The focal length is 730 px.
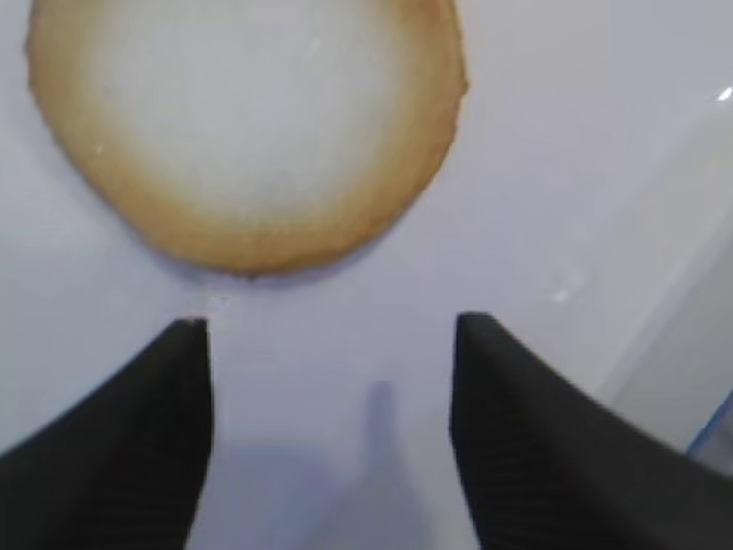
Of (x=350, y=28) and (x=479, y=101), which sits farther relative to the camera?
(x=479, y=101)

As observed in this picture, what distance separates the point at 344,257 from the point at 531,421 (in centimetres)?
9.6

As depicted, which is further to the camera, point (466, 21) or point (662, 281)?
point (662, 281)

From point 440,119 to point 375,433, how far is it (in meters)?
0.089

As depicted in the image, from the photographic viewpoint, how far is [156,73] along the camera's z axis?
15.8 centimetres

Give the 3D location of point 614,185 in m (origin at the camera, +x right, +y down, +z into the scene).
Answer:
(0.066, -0.024, 0.198)

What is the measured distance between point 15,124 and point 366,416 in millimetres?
118

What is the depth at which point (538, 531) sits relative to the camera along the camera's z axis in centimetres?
8.3

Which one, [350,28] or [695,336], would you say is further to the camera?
[695,336]

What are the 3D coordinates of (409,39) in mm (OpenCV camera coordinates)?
(10, -54, 164)

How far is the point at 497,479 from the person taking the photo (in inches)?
3.96

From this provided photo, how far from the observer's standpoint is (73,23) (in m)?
0.153

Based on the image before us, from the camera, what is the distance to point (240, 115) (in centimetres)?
16.2

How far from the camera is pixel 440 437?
0.208 m

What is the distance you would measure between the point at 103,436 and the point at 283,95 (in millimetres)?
101

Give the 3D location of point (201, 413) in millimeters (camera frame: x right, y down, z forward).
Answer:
(-25, 21, 112)

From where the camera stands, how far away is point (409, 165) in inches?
6.73

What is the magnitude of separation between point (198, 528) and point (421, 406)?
0.231ft

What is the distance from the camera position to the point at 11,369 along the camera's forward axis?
0.610 ft

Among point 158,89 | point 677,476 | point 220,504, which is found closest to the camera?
point 677,476

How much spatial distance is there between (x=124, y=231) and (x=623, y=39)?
137mm

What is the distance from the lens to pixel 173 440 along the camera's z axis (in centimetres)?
9.7

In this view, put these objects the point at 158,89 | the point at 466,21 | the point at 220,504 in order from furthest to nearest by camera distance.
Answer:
1. the point at 220,504
2. the point at 466,21
3. the point at 158,89
